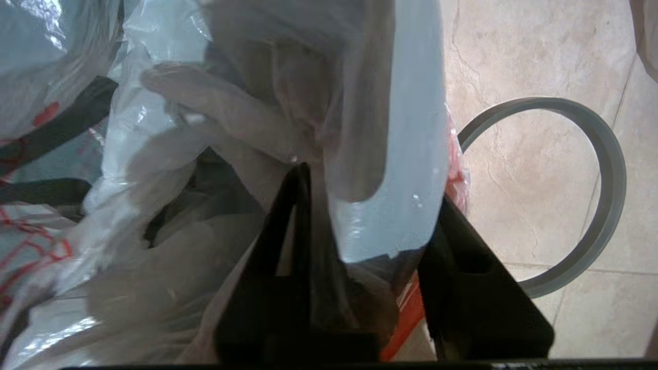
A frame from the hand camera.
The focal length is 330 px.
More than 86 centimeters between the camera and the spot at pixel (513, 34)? No.
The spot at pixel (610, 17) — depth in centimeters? 37.4
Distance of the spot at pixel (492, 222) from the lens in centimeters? 40.9
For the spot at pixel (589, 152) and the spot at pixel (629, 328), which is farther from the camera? spot at pixel (629, 328)
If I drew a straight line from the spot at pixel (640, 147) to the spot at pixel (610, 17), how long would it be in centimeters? 16.6
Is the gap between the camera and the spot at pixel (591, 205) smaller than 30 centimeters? No.
